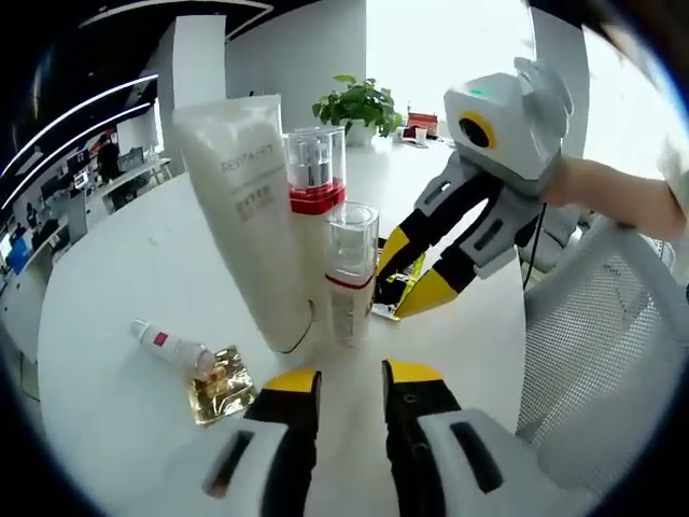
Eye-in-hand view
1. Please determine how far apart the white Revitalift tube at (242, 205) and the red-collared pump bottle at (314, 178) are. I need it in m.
0.054 m
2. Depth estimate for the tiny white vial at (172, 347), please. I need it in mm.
141 mm
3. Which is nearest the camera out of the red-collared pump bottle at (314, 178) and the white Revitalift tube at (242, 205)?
The white Revitalift tube
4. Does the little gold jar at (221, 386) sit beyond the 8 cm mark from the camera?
Yes
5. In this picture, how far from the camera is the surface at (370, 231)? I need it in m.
0.124 m
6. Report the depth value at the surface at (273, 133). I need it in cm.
9.3 cm
